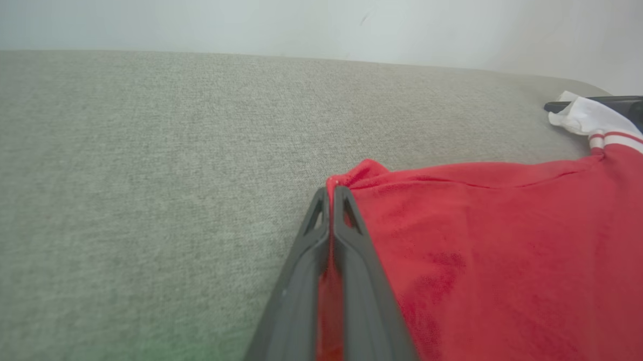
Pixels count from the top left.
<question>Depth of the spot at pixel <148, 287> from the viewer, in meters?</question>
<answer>Depth: 0.088 meters.</answer>
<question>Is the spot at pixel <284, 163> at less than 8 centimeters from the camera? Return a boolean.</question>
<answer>false</answer>
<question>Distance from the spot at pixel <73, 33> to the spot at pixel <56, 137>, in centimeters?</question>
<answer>My estimate is 30.3 centimeters.</answer>
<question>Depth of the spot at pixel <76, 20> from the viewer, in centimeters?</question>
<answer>Roughly 30.7 centimeters from the viewpoint.</answer>
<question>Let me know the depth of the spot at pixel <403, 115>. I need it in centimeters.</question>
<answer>That's 20.2 centimeters.</answer>
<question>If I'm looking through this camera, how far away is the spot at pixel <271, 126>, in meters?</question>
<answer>Maybe 0.160 meters.</answer>
